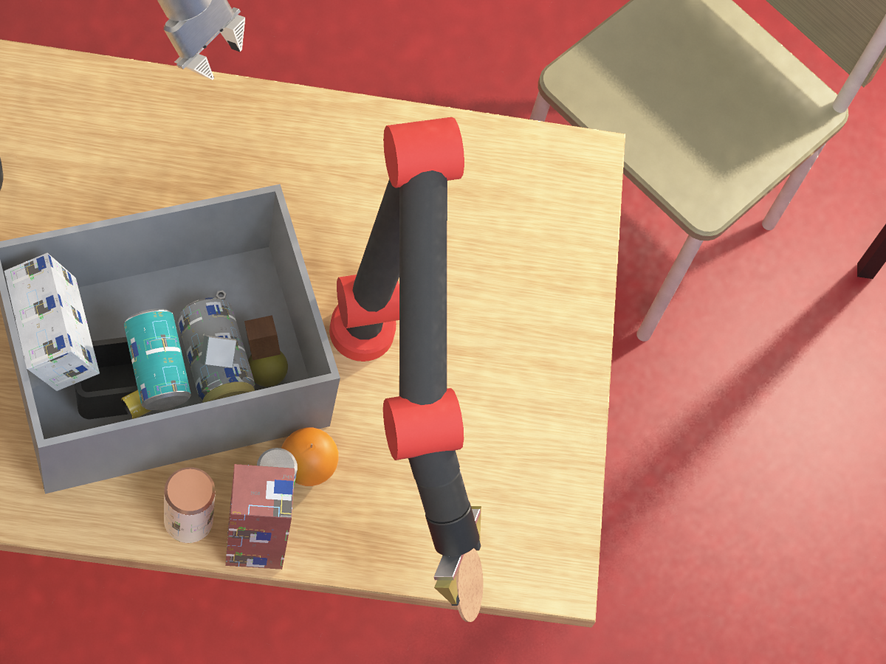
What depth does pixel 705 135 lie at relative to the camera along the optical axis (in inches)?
137.08

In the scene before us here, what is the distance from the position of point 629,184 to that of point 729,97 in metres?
0.47

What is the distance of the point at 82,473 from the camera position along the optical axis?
259.3 centimetres

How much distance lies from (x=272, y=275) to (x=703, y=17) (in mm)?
1185

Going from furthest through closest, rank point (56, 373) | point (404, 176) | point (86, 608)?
point (86, 608), point (56, 373), point (404, 176)

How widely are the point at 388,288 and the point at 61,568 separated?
46.57 inches

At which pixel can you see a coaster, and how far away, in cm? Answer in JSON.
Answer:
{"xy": [469, 586], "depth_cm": 233.0}

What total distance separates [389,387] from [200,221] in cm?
35.4

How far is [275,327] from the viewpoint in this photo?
9.073 ft

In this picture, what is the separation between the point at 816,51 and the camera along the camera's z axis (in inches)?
163.70

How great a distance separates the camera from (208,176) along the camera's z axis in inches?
112.47

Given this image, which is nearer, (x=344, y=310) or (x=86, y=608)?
(x=344, y=310)

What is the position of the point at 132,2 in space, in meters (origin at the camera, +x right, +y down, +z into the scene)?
(-0.636, -0.675, 3.982)

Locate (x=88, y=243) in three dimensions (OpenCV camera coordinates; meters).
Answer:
(-0.481, -0.120, 2.642)

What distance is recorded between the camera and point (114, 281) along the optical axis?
108.76 inches

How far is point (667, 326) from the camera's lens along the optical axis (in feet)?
12.57

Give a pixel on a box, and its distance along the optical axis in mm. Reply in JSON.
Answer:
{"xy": [51, 322], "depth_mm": 2526}

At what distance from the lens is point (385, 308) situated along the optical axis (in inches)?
104.54

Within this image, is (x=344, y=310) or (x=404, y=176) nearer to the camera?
(x=404, y=176)
